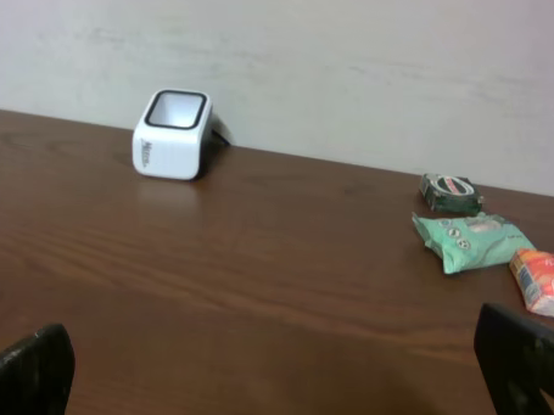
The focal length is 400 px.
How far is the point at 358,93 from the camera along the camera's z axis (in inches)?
22.21

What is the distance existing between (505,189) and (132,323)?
1.799ft

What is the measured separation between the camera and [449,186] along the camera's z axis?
0.520m

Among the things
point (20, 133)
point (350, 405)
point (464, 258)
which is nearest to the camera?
point (350, 405)

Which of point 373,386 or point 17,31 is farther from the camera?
point 17,31

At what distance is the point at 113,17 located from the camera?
0.573m

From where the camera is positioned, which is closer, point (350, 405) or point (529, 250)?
point (350, 405)

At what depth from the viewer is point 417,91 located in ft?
1.803

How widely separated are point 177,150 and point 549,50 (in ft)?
1.589

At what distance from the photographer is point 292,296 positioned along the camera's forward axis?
1.163 ft

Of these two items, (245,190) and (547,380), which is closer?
(547,380)

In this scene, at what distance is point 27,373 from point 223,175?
0.479 meters

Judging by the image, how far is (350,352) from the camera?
0.307 m

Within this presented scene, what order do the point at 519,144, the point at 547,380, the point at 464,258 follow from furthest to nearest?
the point at 519,144, the point at 464,258, the point at 547,380

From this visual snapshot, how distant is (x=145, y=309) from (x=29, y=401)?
0.260 m

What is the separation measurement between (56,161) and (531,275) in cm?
58.4

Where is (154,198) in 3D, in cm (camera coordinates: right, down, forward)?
(-15.0, -1.0, 47.5)

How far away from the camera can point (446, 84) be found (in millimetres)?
539

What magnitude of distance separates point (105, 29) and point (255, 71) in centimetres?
23.9

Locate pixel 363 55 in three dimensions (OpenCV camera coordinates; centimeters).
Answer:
(11.7, -20.7, 53.9)

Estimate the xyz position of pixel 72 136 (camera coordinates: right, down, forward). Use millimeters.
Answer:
(-324, -112, 612)

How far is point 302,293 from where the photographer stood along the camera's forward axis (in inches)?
14.13

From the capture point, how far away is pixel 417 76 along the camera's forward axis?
0.540 metres
